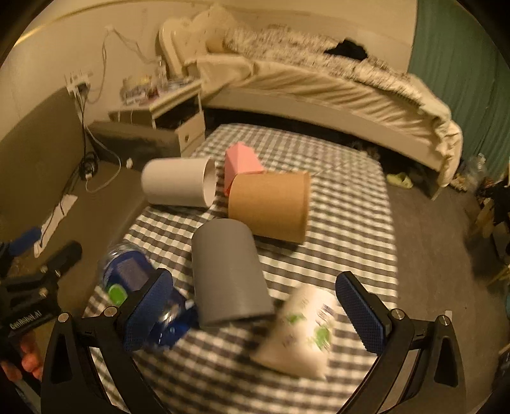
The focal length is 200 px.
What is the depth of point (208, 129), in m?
1.40
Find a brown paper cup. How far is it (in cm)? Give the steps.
Position in the image: (270, 203)
Edge pixels: (228, 203), (308, 208)
Apparent size = √((308 − 228)² + (208 − 203)²) = 80 px
Real size ≈ 8.5 cm
Depth = focal length × real size / apparent size = 200 × 8.5 / 80 = 21.2 cm
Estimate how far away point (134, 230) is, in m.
0.26
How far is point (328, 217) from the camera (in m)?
0.28
